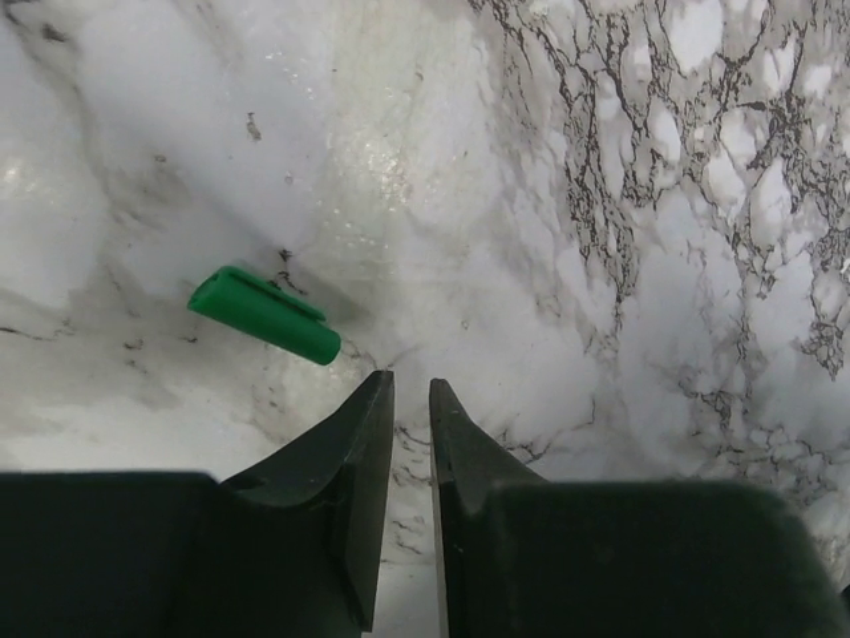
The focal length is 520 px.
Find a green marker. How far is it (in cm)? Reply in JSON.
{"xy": [234, 298], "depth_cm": 13.1}
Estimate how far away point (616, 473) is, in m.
0.264
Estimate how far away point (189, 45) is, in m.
0.112
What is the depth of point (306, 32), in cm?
12.0
